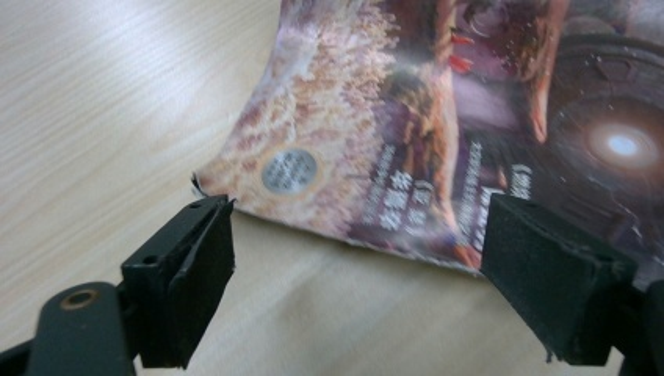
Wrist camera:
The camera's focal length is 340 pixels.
For this image, determine the depth of the spot at pixel (x=212, y=263). A rough figure will do. Tell me briefly. Answer: About 0.08 meters.
the depth at the magazine at (x=407, y=133)? A rough figure will do. Answer in a sentence. Answer: The magazine at (x=407, y=133) sits about 0.14 meters away.
Let me know the depth of the spot at pixel (x=119, y=240). A rough figure will do. Tell me briefly. Answer: 0.15 meters.
Tell me how far into the scene the spot at pixel (x=72, y=182) sits, measured from the camera. A rough figure will do. Answer in a sentence. Answer: That's 0.17 meters.
Of the spot at pixel (x=21, y=257) and the spot at pixel (x=115, y=47), which lies nearer to the camera? Answer in a sentence. Answer: The spot at pixel (x=21, y=257) sits closer.
